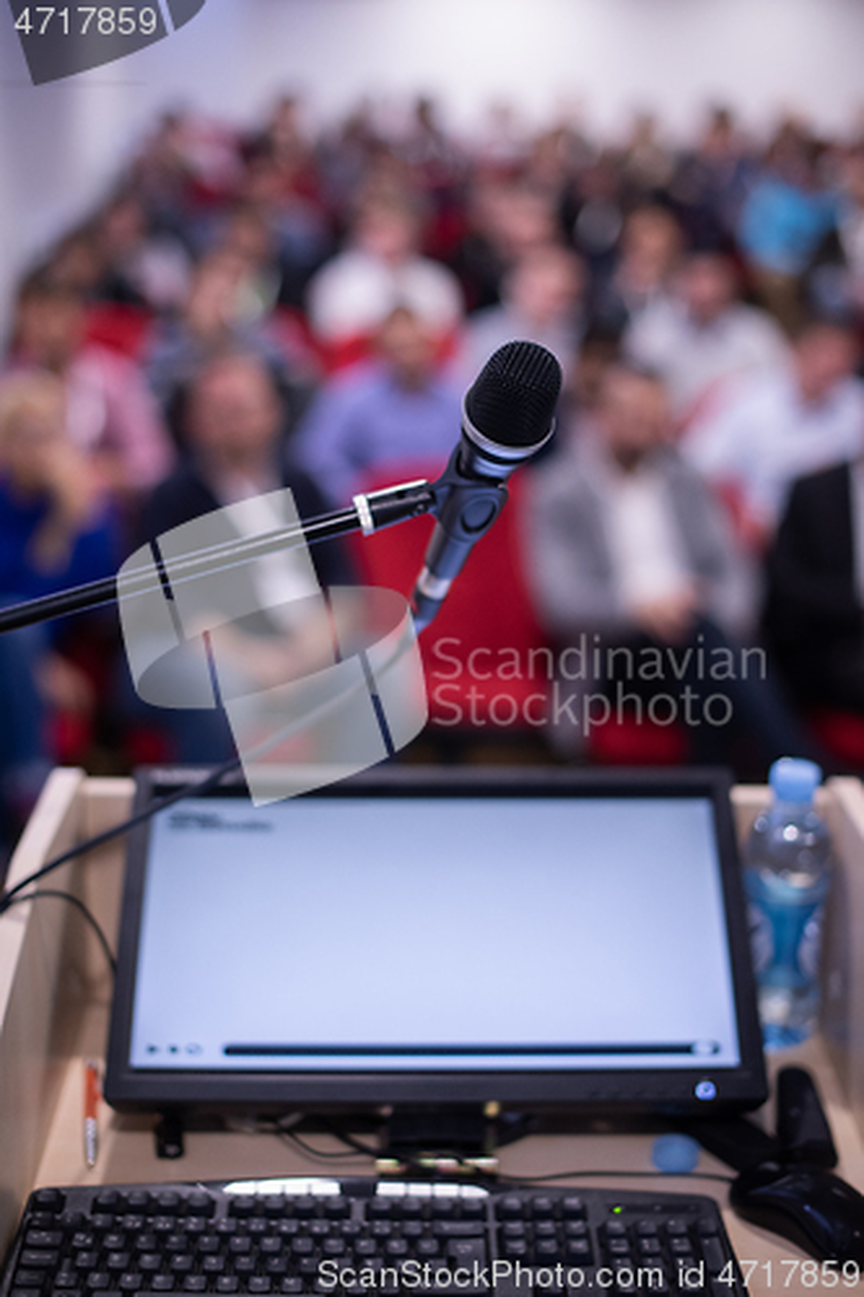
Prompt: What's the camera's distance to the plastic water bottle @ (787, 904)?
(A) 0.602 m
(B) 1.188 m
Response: B

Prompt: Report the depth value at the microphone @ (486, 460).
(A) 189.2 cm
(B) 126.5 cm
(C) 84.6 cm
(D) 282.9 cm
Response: C

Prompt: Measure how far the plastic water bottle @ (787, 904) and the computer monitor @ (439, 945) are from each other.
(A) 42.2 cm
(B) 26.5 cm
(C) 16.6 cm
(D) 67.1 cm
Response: B

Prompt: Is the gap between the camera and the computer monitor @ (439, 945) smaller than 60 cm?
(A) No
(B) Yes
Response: A

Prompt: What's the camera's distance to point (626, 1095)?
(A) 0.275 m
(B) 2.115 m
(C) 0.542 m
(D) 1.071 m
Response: D

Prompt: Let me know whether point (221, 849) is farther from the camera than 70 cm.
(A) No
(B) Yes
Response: B

